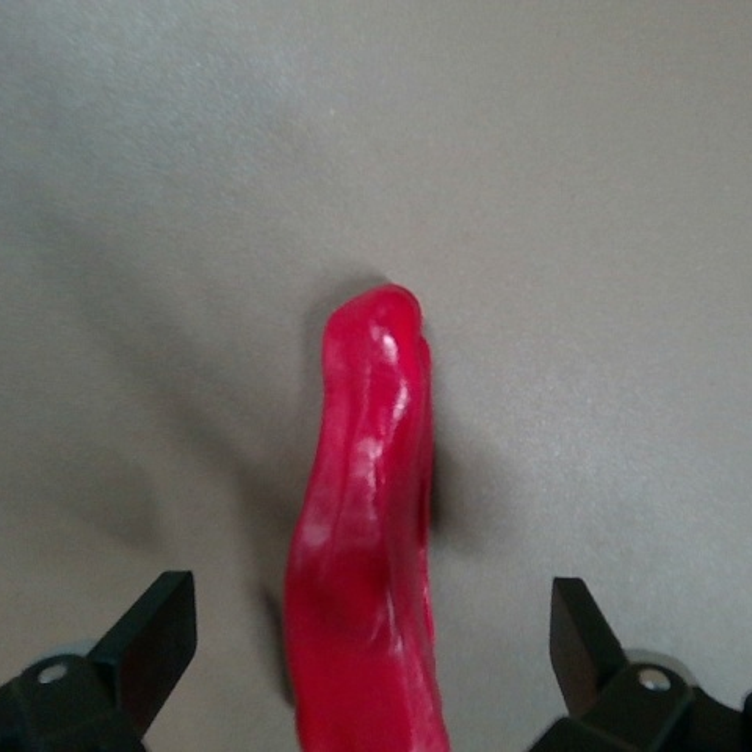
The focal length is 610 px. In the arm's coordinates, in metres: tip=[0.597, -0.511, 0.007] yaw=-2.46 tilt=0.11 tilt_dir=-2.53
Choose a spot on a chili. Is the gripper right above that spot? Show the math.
Chili: pixel (364, 531)
Spot straight below the gripper: (374, 612)
Offset right in the picture ≈ -0.003 m
Offset up in the picture ≈ 0.031 m
Picture right, in the arm's axes = (cos(yaw), sin(yaw)) = (cos(-2.46), sin(-2.46)) = (-0.777, -0.630)
Picture up, in the arm's axes = (-sin(yaw), cos(yaw)) = (0.630, -0.777)
Move = offset right * picture right + offset up * picture up = -0.003 * (-0.777, -0.630) + 0.031 * (0.630, -0.777) = (0.022, -0.022) m
Target = tip + move = (0.597, -0.511) + (0.022, -0.022) = (0.619, -0.533) m
Distance to move = sqrt(0.022^2 + (-0.022)^2) = 0.031 m
Lined up (within 0.02 m)? 0.031 >= 0.02, so no
